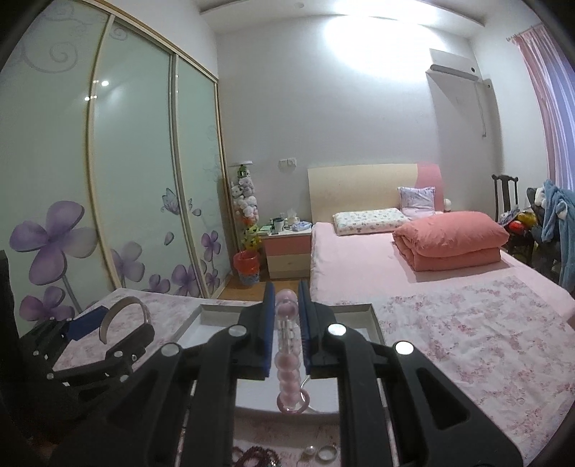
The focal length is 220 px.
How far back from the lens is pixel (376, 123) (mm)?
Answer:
1957 millimeters.
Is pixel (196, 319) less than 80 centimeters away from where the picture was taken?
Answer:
yes
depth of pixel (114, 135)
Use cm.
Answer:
Maybe 83.7 centimeters.
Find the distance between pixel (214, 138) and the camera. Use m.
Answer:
About 2.050 meters.
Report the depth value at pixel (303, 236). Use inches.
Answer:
Maybe 78.9 inches.
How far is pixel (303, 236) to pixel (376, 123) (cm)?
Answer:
I get 140.6 centimeters.
